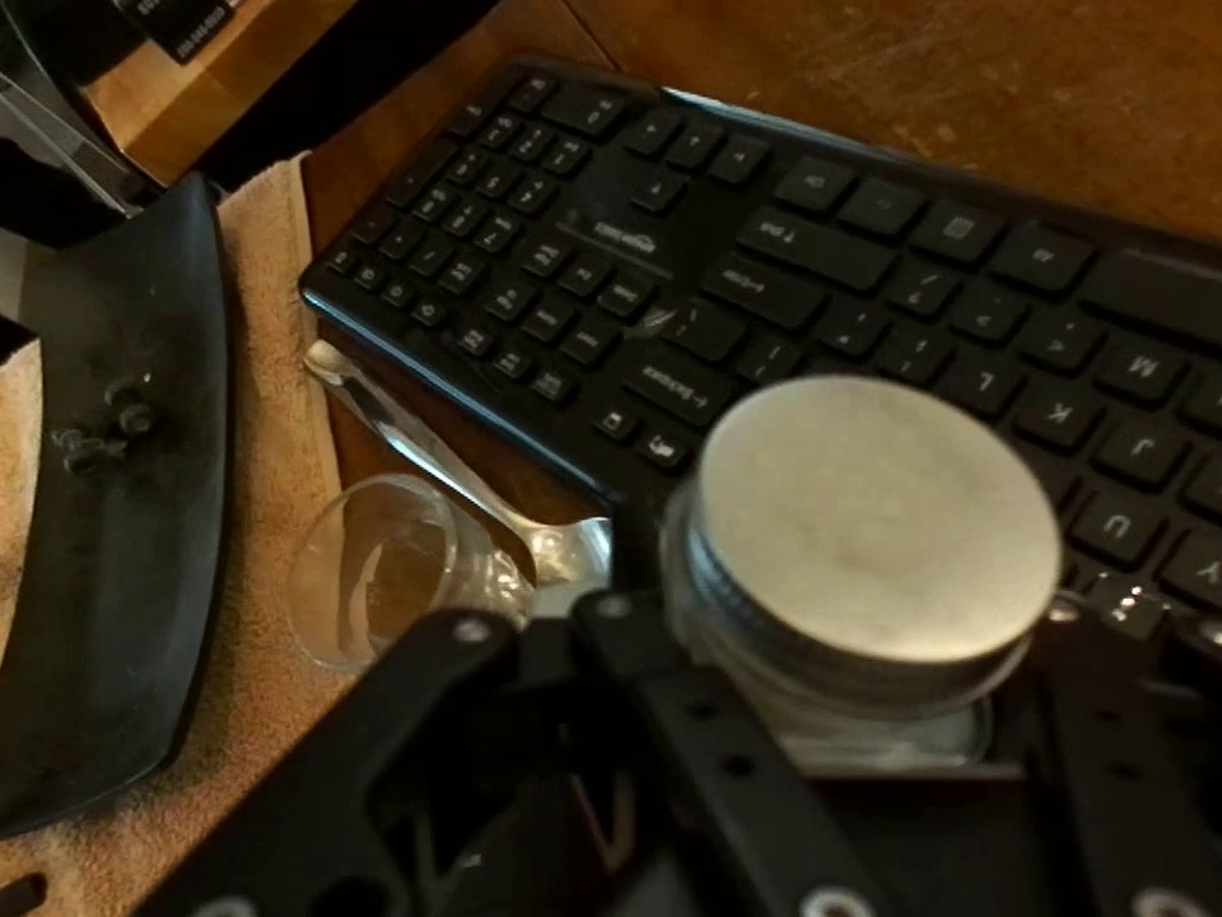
In this image, is the silver metal lid narrower than 6.6 cm?
Yes

How far away does the silver metal spoon sit from the point where this was shot? Answer in a sentence.
From the viewpoint of this photo, the silver metal spoon is 26.7 cm away.

Compute the depth of the black keyboard in camera coordinates. Answer in a sentence.
From where the picture was taken, the black keyboard is about 29.8 cm away.

